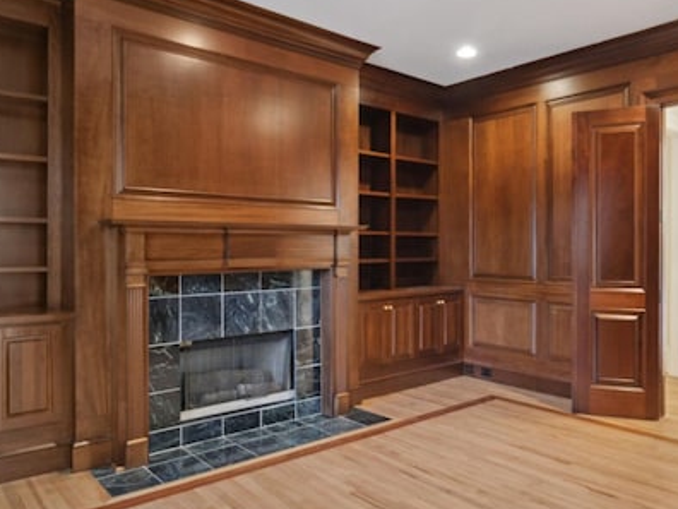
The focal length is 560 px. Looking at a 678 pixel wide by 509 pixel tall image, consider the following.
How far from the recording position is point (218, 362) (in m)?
3.94

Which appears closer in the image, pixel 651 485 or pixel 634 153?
pixel 651 485

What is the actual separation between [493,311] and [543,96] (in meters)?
1.98

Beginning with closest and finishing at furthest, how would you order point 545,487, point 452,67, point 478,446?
point 545,487 < point 478,446 < point 452,67

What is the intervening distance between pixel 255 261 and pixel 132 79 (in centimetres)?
134

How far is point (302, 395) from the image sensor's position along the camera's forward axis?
4.27m

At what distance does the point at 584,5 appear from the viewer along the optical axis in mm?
3675

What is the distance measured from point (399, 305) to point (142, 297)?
2384 millimetres

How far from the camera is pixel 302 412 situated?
168 inches

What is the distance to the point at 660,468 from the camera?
3.21 meters

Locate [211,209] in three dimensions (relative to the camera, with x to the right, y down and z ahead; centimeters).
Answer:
(-83, -29, 367)

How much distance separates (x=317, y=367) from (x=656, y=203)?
2.77m

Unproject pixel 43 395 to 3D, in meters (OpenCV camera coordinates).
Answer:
(-1.64, 0.78, 3.14)

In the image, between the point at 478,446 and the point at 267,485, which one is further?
the point at 478,446

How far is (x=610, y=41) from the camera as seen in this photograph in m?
4.30

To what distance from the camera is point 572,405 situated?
4339mm

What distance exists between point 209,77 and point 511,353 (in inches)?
139

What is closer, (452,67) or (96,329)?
(96,329)

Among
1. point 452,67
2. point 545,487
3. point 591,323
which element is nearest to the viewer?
point 545,487

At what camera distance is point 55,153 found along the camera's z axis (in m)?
3.36

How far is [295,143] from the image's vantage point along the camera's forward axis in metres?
4.13

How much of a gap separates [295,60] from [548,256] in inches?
106

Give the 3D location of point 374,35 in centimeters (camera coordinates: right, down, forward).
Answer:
(26, -163, 421)
